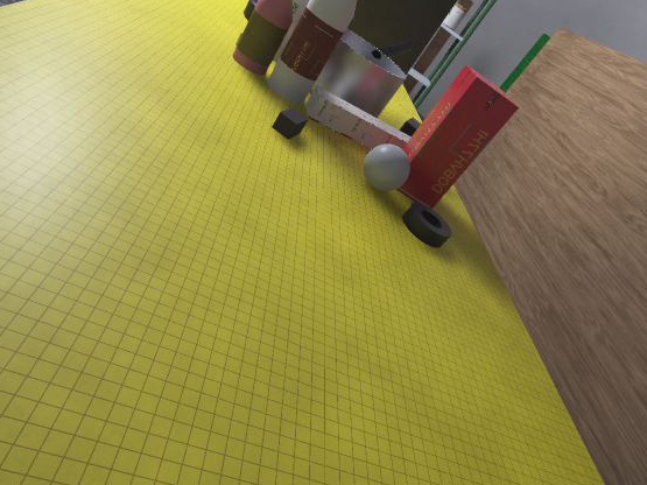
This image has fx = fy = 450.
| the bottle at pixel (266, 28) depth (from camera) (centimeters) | 60 |
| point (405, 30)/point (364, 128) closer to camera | point (364, 128) |
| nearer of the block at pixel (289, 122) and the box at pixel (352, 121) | block |
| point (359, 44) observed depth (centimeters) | 81 |
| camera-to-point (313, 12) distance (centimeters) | 57 |
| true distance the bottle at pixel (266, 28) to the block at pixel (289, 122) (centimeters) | 17 |
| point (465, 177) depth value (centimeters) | 137 |
